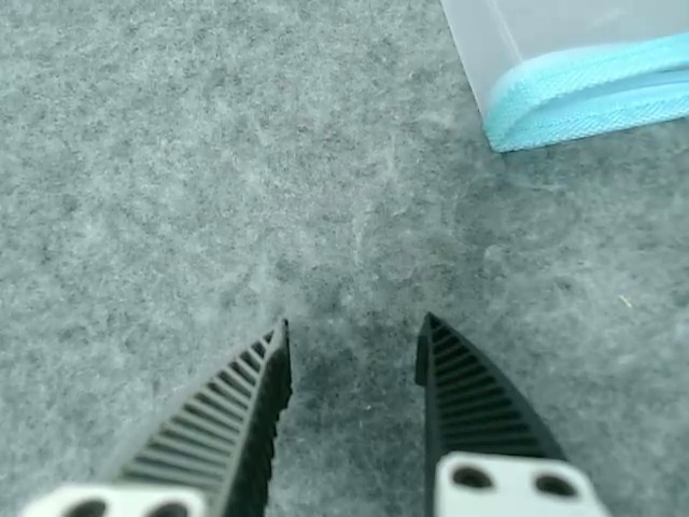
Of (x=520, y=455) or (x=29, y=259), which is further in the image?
(x=29, y=259)

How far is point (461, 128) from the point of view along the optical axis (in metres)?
0.169

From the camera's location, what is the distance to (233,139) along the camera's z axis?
0.171m

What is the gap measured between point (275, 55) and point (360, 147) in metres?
0.049

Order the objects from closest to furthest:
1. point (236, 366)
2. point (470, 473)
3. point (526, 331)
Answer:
point (470, 473) → point (236, 366) → point (526, 331)

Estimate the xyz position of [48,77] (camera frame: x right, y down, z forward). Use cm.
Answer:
(-11.1, -6.8, 18.4)

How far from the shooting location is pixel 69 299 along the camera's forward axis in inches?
6.23

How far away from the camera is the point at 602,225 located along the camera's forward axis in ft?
0.517

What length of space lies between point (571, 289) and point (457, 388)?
0.230ft

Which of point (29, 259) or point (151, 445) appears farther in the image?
point (29, 259)

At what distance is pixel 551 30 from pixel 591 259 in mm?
88

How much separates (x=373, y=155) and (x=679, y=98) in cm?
10.2

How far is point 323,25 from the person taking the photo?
184 millimetres

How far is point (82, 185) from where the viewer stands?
0.170 m

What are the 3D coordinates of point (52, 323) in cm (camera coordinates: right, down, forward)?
(-9.3, 2.1, 15.6)

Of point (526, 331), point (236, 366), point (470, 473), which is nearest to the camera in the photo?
point (470, 473)

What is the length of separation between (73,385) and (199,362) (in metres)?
0.040

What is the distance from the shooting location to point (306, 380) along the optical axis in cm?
14.9

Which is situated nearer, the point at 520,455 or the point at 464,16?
the point at 520,455

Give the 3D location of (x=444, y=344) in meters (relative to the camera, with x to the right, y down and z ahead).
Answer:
(0.025, 0.021, 0.121)

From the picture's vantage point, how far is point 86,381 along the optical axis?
15.2cm

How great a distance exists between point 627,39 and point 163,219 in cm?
17.8

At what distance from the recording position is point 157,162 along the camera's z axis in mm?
171
